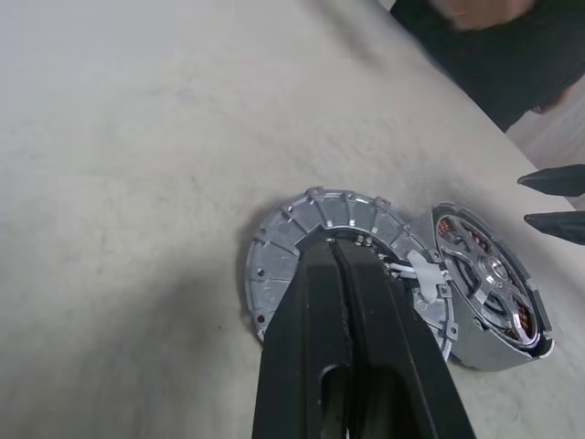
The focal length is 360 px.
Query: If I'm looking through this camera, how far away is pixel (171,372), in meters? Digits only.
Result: 0.104
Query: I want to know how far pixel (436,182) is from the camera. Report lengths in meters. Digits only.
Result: 0.294
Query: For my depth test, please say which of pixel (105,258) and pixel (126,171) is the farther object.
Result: pixel (126,171)
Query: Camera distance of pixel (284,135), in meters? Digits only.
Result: 0.213
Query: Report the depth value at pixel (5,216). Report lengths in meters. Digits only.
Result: 0.106
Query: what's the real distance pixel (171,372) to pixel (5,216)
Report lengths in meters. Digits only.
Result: 0.068
